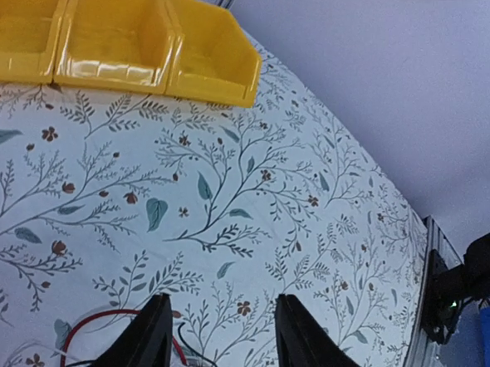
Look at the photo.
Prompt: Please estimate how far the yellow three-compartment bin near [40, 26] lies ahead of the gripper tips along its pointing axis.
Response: 28.3 centimetres

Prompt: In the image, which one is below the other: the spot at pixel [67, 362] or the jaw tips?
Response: The spot at pixel [67, 362]

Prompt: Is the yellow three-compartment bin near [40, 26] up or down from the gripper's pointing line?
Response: Up

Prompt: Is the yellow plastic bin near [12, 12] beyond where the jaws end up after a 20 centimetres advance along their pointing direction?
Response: Yep

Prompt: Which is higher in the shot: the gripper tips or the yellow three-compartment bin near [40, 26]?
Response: The yellow three-compartment bin near [40, 26]

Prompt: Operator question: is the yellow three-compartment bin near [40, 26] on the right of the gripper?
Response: Nope

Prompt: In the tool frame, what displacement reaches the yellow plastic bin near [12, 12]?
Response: Left: 29.1 centimetres, up: 15.7 centimetres, forward: 27.6 centimetres

